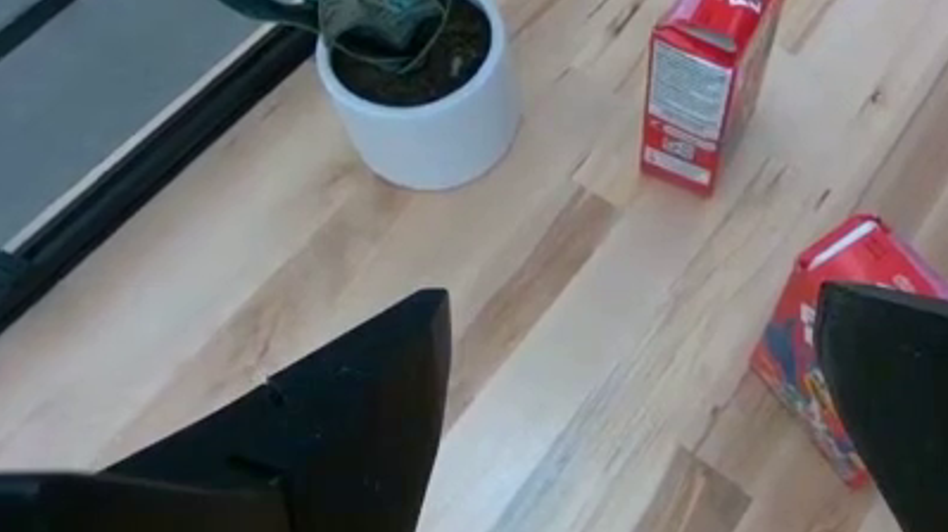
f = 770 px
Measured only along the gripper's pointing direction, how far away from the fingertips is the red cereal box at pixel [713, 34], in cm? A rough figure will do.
23 cm.
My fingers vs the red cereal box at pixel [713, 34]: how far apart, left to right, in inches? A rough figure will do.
2 in to the right.
